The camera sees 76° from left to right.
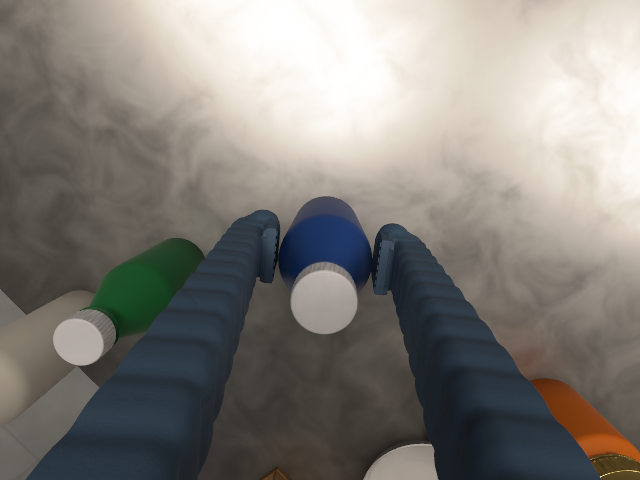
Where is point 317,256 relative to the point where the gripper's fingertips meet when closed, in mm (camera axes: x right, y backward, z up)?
(-6, 67, -2)

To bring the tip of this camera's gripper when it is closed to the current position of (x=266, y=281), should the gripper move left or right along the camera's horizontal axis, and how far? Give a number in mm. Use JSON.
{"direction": "left", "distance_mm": 40}

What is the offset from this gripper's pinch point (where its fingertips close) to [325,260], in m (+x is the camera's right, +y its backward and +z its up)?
(-0.001, 0.072, -0.004)

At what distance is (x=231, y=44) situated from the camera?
0.386 m

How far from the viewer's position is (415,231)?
0.421 meters

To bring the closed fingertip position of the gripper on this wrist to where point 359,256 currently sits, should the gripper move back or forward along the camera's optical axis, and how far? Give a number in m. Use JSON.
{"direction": "back", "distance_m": 0.045}

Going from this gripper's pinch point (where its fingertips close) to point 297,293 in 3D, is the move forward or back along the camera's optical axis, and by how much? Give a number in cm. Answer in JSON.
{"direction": "back", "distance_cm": 10.0}

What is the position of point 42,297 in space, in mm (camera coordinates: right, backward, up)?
(-298, -441, -62)

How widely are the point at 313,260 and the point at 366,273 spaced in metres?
0.051

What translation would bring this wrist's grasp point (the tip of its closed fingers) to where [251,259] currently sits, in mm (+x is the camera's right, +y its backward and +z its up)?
(-40, 88, -2)

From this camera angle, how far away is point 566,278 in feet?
1.408

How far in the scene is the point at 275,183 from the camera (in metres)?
0.413

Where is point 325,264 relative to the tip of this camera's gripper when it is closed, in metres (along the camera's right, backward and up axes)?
(-0.002, 0.093, -0.005)

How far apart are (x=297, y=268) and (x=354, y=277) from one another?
3.4cm

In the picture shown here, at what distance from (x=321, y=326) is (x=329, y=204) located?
0.150 m

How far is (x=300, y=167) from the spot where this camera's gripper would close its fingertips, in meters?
0.135

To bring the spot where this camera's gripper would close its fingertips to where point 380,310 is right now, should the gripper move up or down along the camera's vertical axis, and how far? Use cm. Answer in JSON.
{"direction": "down", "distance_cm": 6.8}

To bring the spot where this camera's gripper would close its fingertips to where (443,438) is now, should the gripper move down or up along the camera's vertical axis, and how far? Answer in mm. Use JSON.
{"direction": "down", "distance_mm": 45}

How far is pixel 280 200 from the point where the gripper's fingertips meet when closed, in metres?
0.131

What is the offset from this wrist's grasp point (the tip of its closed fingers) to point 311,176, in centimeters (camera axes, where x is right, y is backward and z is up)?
(-1.3, -10.8, 7.1)
